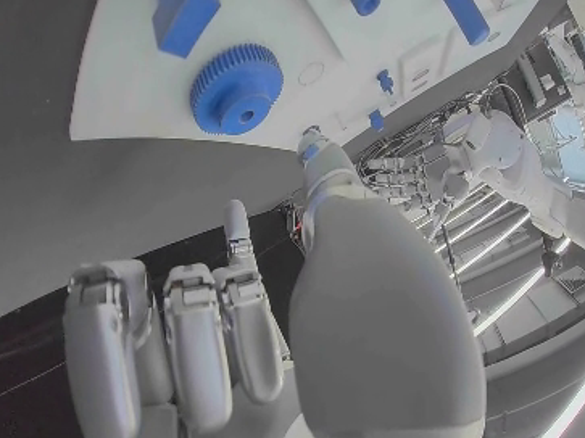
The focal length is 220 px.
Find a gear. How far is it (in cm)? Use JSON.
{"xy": [234, 92], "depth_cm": 10.9}
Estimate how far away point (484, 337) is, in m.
2.595
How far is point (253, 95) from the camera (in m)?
0.113
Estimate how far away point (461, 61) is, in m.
0.221
